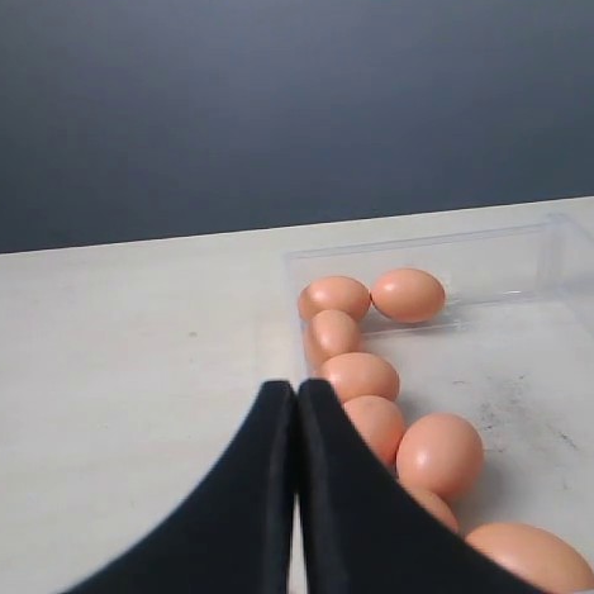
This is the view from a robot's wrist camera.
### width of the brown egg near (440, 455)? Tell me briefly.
The brown egg near (440, 455) is roughly 4.3 cm across.

